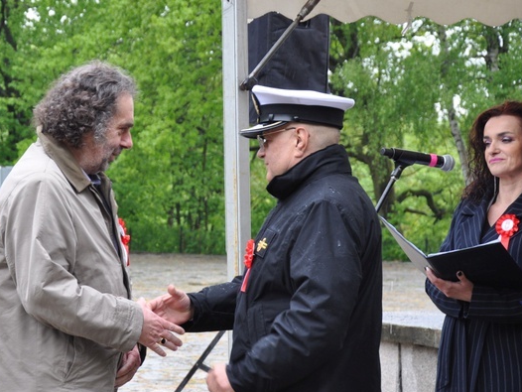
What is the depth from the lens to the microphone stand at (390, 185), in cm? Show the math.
Edges: (410, 162), (376, 213)
True span parallel to the image plane: about 26.6 cm
Span in the image = sqrt((410 - 376)^2 + (213 - 162)^2) = 61 px
Focal length: about 1030 px
Depth = focal length * true span / span in the image = 1030 * 26.6 / 61 = 449.1 cm
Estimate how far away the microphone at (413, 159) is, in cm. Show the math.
Edges: (382, 155), (455, 164)
True span parallel to the image plane: about 31.8 cm
Span in the image = sqrt((455 - 382)^2 + (164 - 155)^2) = 74 px
Depth = focal length * true span / span in the image = 1030 * 31.8 / 74 = 442.6 cm
